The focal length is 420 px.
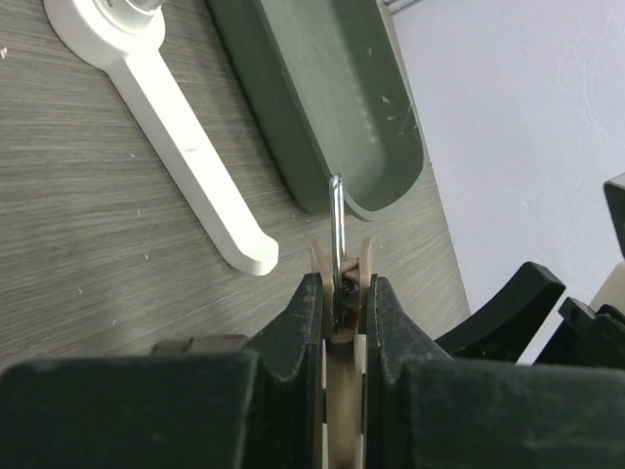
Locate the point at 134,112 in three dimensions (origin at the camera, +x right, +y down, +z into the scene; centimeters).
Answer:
(-11.1, -7.6, 27.4)

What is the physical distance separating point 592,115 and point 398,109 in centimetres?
35.9

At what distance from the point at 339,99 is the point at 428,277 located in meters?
0.290

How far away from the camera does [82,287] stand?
0.752 feet

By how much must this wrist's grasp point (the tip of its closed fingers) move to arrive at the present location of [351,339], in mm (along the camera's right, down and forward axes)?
(1, 11, -30)

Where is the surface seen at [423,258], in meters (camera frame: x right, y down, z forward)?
(0.167, 0.036, 0.620)

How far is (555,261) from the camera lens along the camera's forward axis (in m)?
0.701

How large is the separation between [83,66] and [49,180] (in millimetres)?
75

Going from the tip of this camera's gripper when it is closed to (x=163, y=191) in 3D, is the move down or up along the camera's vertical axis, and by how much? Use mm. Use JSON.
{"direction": "up", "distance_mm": 46}

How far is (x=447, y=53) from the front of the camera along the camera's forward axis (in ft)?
2.442

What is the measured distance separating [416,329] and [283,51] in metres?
0.277

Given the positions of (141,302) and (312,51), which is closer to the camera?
(141,302)

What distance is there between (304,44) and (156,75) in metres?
0.240

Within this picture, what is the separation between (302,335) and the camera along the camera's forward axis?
9.1cm

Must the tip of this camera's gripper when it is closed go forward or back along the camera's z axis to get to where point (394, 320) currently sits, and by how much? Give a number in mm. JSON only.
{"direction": "back", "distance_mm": 50}

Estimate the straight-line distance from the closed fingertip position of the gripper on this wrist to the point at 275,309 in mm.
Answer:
201

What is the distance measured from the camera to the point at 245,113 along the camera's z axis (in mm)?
364

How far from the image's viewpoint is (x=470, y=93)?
734mm

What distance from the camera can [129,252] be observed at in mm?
254

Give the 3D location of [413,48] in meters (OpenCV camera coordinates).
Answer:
(0.190, -0.348, 0.775)

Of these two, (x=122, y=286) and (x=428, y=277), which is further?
(x=428, y=277)

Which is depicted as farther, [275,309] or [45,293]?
[275,309]

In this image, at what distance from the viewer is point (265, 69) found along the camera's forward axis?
333 mm

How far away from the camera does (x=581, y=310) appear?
15.8cm

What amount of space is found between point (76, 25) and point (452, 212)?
0.673 m

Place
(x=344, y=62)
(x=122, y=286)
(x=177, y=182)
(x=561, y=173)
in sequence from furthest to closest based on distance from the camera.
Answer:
(x=561, y=173)
(x=344, y=62)
(x=177, y=182)
(x=122, y=286)

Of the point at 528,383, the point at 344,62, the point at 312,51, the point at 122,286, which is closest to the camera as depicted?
the point at 528,383
